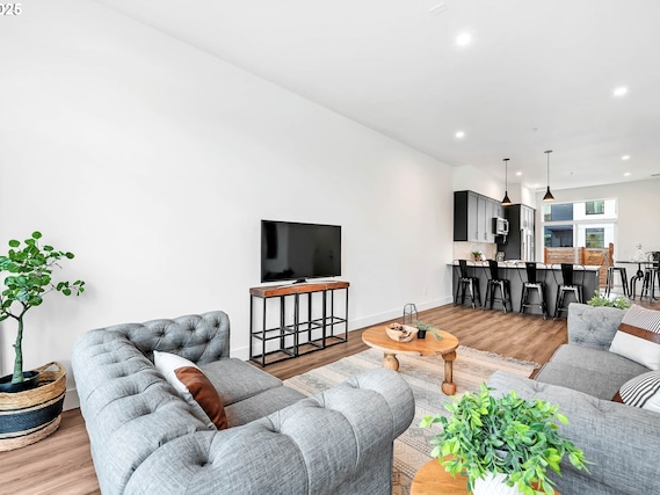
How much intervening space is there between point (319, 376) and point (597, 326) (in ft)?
8.08

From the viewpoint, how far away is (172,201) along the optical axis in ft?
10.1

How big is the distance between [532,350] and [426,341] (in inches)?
79.3

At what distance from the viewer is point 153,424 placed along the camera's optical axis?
906 mm

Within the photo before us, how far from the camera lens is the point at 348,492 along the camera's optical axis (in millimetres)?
1152

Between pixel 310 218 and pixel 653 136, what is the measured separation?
5.96 meters

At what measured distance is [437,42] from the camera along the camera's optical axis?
3007mm

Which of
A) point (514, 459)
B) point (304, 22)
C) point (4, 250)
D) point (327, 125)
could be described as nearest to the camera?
point (514, 459)

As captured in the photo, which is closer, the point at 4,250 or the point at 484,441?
the point at 484,441

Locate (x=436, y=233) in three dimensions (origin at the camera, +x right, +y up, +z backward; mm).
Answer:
(2257, 293, -6788)

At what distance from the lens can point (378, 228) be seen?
533 cm

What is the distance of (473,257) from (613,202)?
17.3 ft

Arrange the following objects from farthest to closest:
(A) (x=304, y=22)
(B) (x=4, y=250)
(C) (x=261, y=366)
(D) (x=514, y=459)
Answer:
(C) (x=261, y=366) > (A) (x=304, y=22) > (B) (x=4, y=250) > (D) (x=514, y=459)

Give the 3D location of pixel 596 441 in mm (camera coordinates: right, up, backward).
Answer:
(835, -606, -991)

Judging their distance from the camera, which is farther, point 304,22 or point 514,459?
point 304,22

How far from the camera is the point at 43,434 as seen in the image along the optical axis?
7.18 ft

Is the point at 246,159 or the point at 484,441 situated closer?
the point at 484,441

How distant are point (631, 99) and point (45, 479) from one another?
6.60 metres

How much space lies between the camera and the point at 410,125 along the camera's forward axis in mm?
5045

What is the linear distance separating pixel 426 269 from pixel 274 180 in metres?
3.87

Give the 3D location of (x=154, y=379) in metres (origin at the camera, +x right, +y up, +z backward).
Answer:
(-0.66, -0.50, -1.25)

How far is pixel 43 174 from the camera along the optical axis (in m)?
2.49

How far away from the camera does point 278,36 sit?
3034 millimetres
